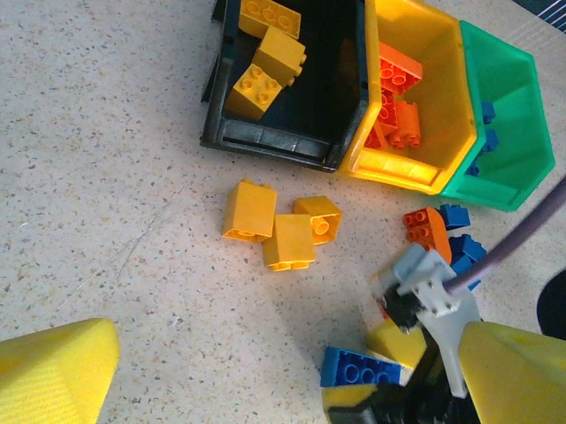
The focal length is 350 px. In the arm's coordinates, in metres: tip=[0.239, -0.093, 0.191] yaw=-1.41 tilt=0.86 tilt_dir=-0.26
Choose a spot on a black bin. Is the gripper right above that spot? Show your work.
Black bin: at (266, 143)
Spot straight below the gripper: (181, 322)
Error right in the picture: about 0.049 m
Error up in the picture: about 0.138 m
Picture right, in the arm's axes = (cos(yaw), sin(yaw)) = (cos(-1.41), sin(-1.41)) = (0.160, -0.987)
Picture up, in the arm's axes = (-sin(yaw), cos(yaw)) = (0.987, 0.160)
Move = error right * picture right + error up * picture up = 0.049 * (0.160, -0.987) + 0.138 * (0.987, 0.160) = (0.144, -0.026) m
Target = tip + move = (0.239, -0.093) + (0.144, -0.026) = (0.383, -0.119) m
Distance to move = sqrt(0.144^2 + (-0.026)^2) = 0.146 m
Lined up (within 0.02 m)? 0.146 >= 0.02, so no
